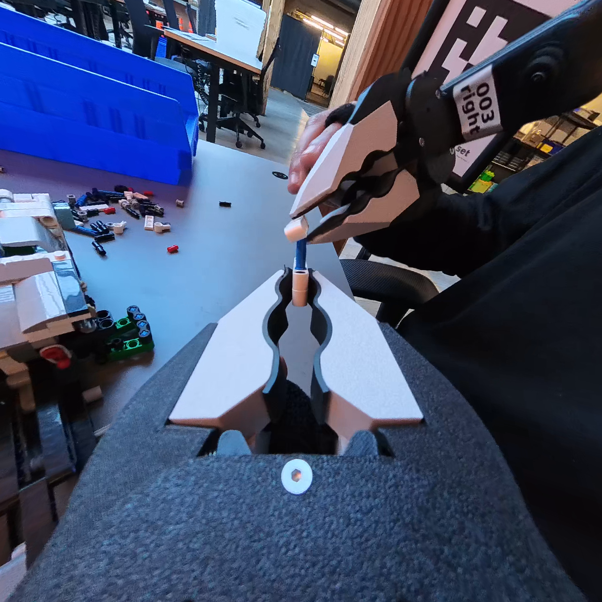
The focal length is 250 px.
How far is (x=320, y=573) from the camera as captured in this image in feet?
0.127

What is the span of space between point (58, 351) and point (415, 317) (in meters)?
0.362

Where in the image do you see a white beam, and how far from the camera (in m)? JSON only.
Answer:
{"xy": [299, 288], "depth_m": 0.119}

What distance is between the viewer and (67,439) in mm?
119

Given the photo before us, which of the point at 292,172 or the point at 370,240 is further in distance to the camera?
the point at 370,240

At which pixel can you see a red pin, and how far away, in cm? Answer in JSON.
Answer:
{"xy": [172, 248], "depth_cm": 25.6}

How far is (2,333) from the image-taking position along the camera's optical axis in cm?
11.1

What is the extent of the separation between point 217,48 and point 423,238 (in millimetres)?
3110

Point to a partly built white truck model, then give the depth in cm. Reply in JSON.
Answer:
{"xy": [39, 293], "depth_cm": 12.1}

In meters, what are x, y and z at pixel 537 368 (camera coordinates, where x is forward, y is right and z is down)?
(0.201, 0.188, 0.054)

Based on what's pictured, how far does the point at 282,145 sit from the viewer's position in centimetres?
345.3

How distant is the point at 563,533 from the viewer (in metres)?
0.164

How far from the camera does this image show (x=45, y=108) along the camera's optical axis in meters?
0.266

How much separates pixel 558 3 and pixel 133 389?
70.6 cm

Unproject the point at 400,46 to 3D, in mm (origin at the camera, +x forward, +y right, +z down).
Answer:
(565, 223, -569)

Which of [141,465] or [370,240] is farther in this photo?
[370,240]

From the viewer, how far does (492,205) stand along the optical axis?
13.03 inches

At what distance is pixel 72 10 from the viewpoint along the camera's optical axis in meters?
2.877

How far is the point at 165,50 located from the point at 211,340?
12.699 feet

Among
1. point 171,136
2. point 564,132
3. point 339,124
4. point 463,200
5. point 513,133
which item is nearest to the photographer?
point 339,124

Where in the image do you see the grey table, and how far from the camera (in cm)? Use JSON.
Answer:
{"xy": [202, 277], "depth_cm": 24.8}

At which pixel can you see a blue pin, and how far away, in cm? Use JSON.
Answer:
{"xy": [300, 252], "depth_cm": 12.0}
